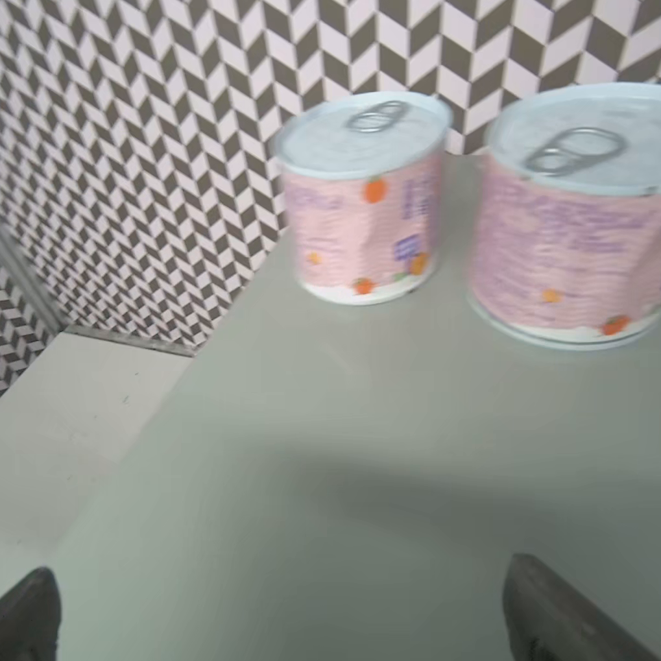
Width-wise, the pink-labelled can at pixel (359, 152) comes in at 0.064 m.
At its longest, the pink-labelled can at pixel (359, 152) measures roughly 0.094 m.
